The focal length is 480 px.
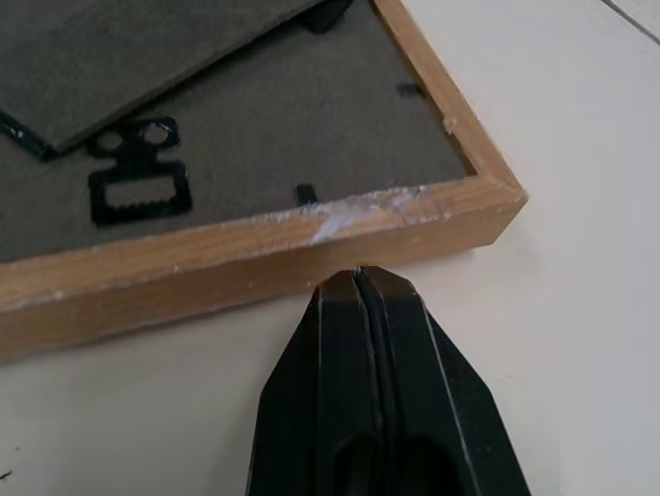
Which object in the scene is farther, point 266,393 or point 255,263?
point 255,263

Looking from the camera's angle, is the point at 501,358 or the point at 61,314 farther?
the point at 501,358

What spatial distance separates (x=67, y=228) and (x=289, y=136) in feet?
0.176

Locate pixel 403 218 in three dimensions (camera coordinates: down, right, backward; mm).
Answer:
(-6, 16, -101)

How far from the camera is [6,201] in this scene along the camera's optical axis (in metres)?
0.094

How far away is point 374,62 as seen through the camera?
13.7 cm

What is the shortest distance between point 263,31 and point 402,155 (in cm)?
5.3

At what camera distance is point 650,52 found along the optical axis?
20.1 centimetres

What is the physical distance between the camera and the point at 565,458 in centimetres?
10.0

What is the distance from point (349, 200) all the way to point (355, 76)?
49 mm

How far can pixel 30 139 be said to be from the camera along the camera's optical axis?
101 millimetres

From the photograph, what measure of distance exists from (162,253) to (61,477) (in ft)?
0.147

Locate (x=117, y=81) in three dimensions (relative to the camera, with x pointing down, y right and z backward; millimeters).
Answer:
(-39, -50, -110)

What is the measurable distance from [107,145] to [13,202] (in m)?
0.023

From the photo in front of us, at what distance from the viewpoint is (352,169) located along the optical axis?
0.370 feet

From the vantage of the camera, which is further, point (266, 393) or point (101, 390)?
point (101, 390)

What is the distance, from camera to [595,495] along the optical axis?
0.097 m

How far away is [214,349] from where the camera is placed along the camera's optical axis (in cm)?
10.3

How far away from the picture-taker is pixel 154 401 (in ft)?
0.310

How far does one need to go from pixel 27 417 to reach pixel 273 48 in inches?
4.19

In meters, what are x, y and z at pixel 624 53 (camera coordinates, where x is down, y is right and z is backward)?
(-0.082, 0.124, -0.198)
